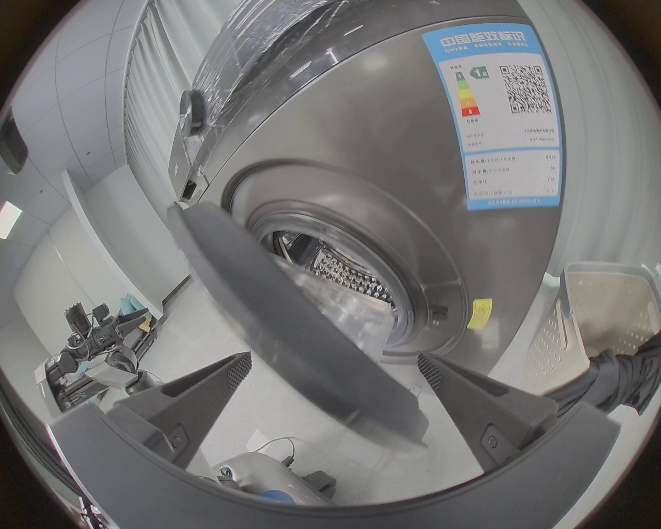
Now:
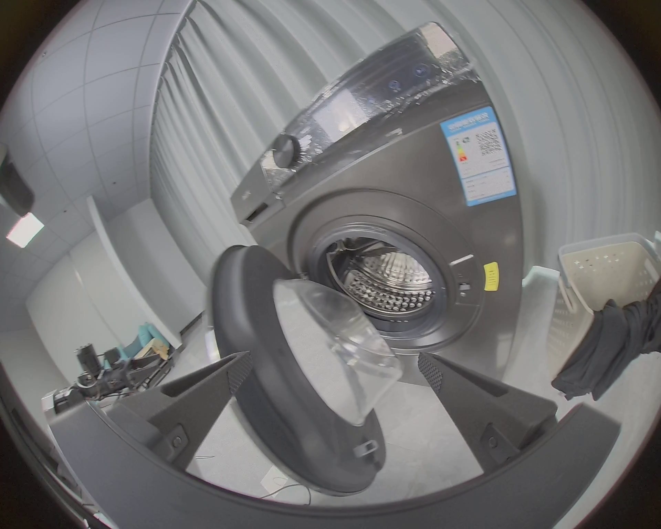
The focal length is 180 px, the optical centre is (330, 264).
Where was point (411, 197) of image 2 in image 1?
[362, 178]
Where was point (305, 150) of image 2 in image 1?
[209, 108]
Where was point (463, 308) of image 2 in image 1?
[434, 334]
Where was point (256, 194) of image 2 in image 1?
[181, 169]
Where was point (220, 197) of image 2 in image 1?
hidden
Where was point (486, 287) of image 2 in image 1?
[470, 325]
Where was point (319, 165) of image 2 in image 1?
[228, 128]
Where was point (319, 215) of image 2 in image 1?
[246, 198]
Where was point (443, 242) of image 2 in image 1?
[414, 257]
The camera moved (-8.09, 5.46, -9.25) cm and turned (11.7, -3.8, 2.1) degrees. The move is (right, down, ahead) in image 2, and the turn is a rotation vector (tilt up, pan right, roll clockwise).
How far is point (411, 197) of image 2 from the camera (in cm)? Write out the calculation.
Same point in image 1: (362, 178)
Lens distortion: too large to triangulate
Estimated depth: about 22.5 cm
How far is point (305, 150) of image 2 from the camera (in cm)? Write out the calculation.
Same point in image 1: (209, 108)
Lens distortion: too large to triangulate
Estimated depth: about 25.6 cm
